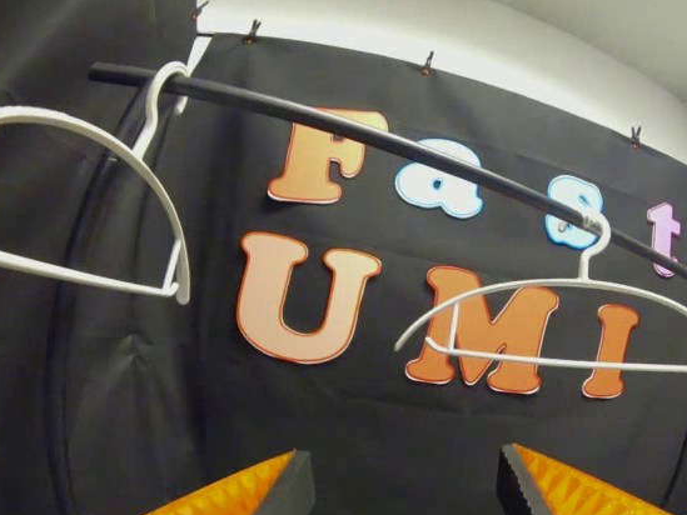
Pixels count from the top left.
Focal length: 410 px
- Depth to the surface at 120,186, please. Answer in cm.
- 87.6 cm
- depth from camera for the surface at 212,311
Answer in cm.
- 93.6 cm
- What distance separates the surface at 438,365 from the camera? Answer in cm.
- 86.2 cm
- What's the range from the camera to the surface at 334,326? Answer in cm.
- 89.9 cm
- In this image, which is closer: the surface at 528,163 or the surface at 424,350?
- The surface at 424,350
